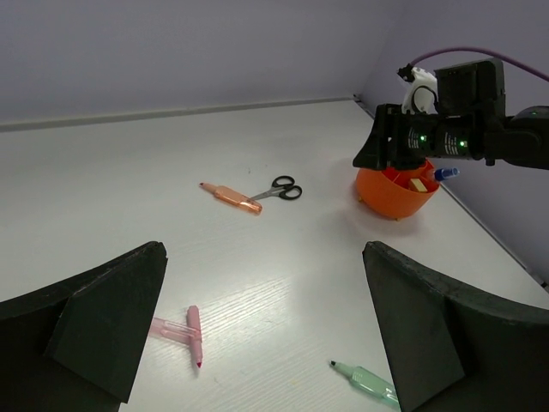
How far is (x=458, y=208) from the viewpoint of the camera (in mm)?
771

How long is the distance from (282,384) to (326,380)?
60 mm

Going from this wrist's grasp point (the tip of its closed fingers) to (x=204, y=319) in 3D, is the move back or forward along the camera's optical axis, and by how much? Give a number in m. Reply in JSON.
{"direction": "forward", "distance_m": 0.293}

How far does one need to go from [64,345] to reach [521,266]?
855 millimetres

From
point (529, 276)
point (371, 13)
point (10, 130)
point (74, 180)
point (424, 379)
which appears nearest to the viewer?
point (424, 379)

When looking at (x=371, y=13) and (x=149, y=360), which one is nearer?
(x=149, y=360)

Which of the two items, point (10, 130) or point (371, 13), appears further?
point (371, 13)

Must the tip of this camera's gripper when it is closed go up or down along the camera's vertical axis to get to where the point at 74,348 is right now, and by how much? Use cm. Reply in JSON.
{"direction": "down", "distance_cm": 1.8}

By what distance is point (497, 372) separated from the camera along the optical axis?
6.2cm

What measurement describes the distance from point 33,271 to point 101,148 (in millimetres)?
246

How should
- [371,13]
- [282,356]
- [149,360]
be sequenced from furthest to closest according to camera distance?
1. [371,13]
2. [282,356]
3. [149,360]

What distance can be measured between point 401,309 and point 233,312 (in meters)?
0.381

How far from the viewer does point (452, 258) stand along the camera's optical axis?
65.5 cm

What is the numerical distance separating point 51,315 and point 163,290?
0.399 metres

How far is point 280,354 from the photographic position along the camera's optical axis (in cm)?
44.2

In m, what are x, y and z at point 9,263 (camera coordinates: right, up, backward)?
(-0.337, -0.066, -0.419)

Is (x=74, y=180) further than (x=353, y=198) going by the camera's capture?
No

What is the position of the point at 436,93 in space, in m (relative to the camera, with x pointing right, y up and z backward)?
(0.227, 0.168, -0.474)

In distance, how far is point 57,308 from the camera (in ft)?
0.257

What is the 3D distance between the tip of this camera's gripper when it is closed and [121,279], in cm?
6.1

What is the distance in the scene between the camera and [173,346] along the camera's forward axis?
410 millimetres

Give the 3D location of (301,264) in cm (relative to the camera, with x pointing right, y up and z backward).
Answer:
(4.0, -8.7, -54.5)

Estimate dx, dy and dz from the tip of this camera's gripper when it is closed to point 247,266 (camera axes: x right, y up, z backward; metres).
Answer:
(-0.039, -0.069, -0.364)

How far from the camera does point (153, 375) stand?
0.384m

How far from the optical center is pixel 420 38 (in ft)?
2.709

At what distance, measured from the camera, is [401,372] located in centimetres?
10.9

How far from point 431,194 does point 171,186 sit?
1.534 ft
